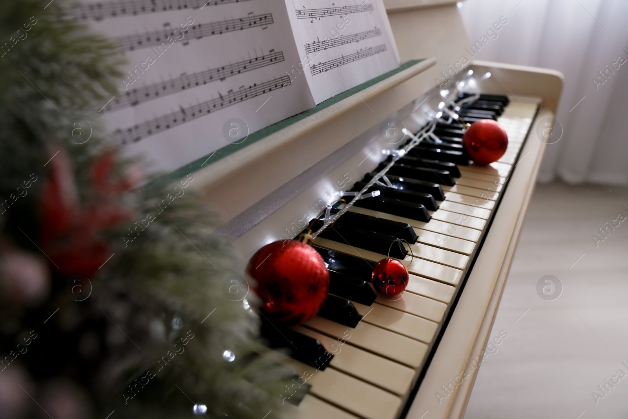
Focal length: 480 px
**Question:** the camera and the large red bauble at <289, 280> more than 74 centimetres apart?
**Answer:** no

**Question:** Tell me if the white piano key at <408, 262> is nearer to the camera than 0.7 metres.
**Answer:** yes

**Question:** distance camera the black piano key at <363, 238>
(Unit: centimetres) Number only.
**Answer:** 40.6

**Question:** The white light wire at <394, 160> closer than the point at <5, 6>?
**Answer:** no

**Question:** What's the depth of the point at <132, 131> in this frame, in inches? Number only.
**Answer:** 11.1

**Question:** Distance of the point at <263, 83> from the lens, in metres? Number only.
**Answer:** 0.355

